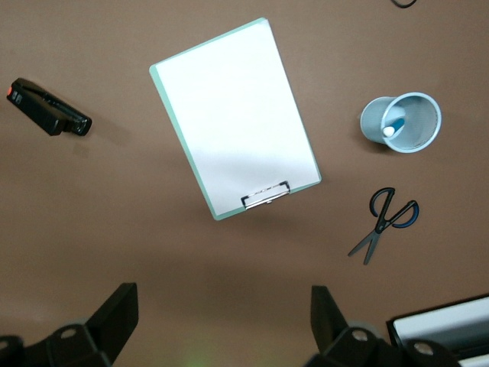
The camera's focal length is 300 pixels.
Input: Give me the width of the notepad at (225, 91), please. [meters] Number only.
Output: 0.221
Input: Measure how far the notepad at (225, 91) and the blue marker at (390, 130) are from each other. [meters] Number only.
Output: 0.281
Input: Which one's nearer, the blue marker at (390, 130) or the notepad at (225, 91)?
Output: blue marker
